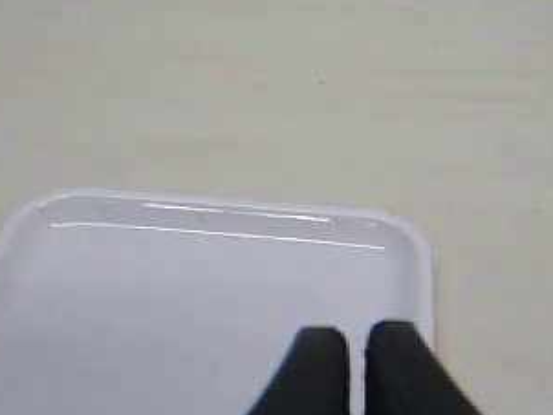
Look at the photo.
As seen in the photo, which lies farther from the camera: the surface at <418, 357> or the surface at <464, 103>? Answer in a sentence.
Given the surface at <418, 357> and the surface at <464, 103>, the farther one from the lens is the surface at <464, 103>.
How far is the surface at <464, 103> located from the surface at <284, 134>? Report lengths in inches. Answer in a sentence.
Between the surface at <464, 103> and the surface at <284, 134>, the distance is 4.3 inches.
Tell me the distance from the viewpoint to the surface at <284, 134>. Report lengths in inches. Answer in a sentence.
The scene depth at the surface at <284, 134> is 19.0 inches.
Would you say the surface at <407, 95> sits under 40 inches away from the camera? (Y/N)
Y.
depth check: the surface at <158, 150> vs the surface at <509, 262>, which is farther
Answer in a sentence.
When the surface at <158, 150> and the surface at <509, 262> are compared by camera distance, the farther is the surface at <158, 150>.
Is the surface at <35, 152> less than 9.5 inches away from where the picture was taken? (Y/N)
N.
